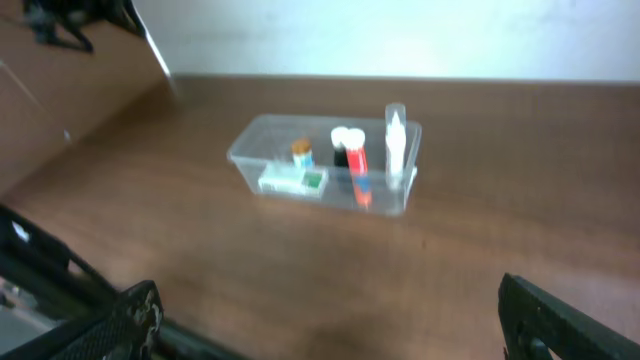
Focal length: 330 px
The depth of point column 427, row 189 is 0.556 m.
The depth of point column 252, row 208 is 0.613 m.
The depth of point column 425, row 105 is 0.742 m.
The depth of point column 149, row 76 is 1.150 m.
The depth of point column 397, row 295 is 0.435 m.
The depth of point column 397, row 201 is 0.506 m.
